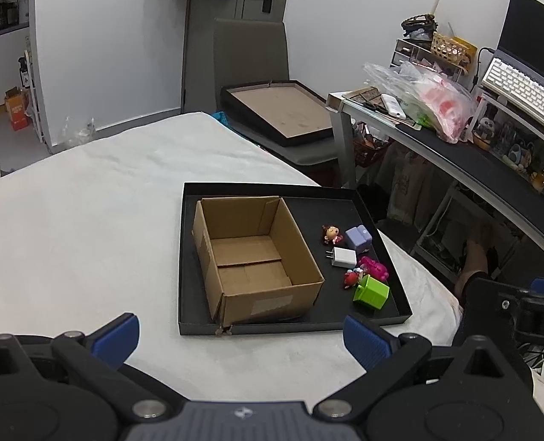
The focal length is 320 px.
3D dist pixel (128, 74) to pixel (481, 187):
1773 millimetres
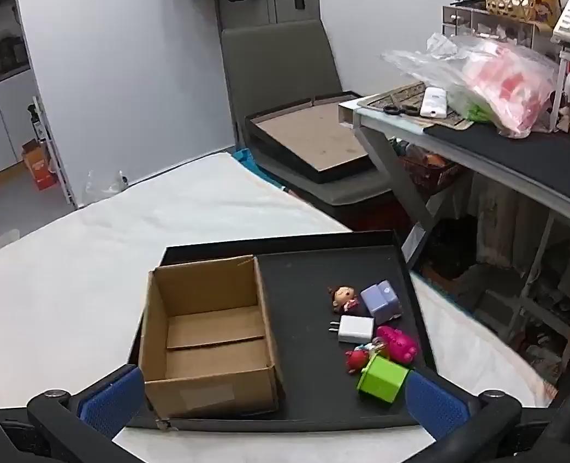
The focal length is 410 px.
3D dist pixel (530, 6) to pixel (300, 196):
684 millimetres
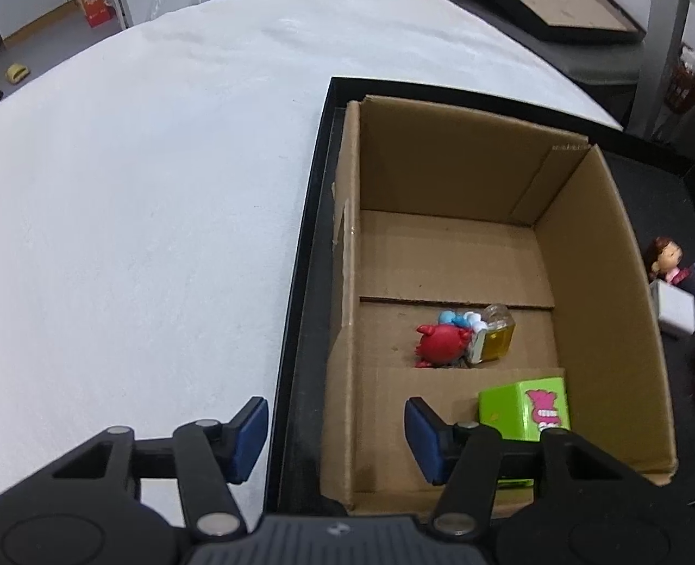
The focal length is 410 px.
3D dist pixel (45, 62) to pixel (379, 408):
2062 millimetres
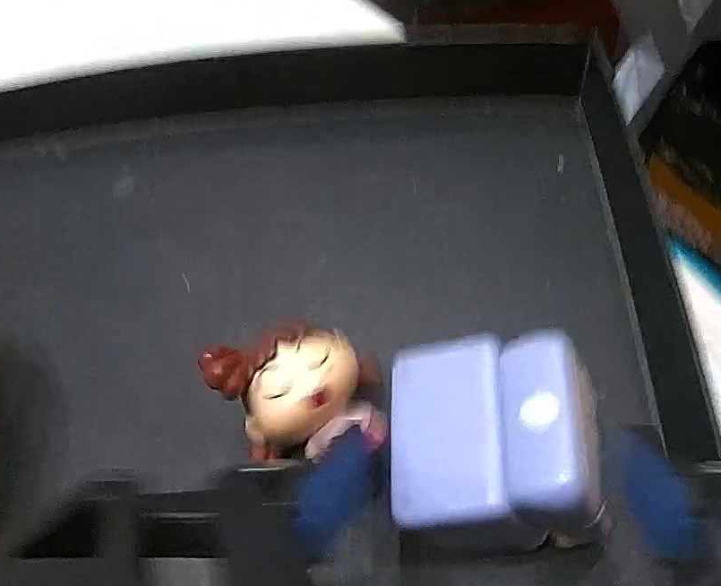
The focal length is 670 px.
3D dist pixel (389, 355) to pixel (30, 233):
154 millimetres
